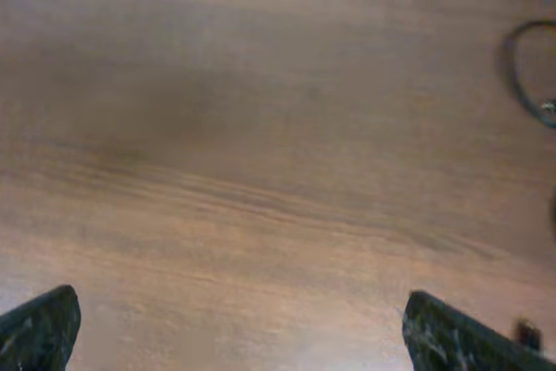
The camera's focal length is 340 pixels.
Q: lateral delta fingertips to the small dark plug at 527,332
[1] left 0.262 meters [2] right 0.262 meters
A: [2]
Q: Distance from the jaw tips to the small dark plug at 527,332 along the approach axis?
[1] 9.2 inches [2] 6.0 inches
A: [2]
